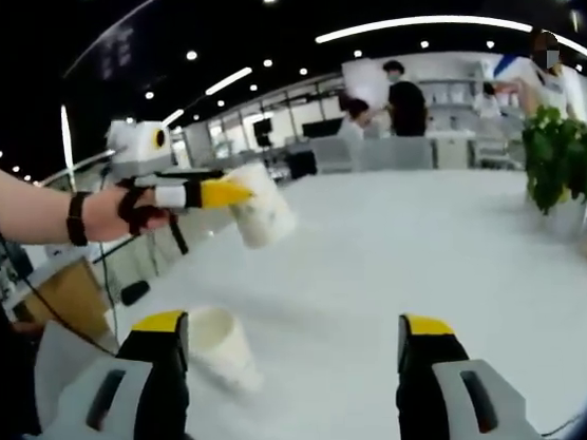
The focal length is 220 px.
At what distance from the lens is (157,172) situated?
0.789ft

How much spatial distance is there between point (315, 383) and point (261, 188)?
246 mm

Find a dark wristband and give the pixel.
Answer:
(73,218)

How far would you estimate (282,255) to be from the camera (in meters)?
0.545

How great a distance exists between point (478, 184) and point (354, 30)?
3264 mm

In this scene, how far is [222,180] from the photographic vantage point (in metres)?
0.225

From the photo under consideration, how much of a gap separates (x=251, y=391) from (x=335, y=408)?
0.109 meters

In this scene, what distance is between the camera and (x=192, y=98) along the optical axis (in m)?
4.635

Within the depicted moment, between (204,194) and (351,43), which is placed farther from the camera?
(351,43)

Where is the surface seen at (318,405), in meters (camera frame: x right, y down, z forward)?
(0.029, 0.216, 0.193)

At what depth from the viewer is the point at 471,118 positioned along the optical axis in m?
3.168

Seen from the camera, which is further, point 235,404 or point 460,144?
point 460,144

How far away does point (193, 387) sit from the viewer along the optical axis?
0.232 m

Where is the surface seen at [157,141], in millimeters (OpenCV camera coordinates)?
(-166, -95, 227)

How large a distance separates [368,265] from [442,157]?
251.5 centimetres

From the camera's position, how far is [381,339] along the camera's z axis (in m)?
0.263

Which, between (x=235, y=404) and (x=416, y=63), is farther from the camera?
(x=416, y=63)

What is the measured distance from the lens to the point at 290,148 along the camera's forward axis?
5230 mm
